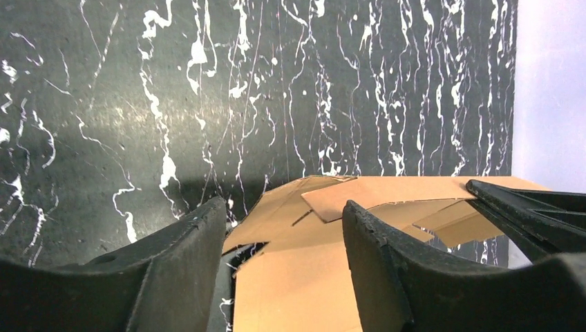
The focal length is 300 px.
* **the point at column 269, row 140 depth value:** 12 inches
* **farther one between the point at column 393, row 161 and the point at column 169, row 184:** the point at column 393, row 161
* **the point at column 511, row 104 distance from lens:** 25 inches
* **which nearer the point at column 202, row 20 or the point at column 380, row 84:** the point at column 202, row 20
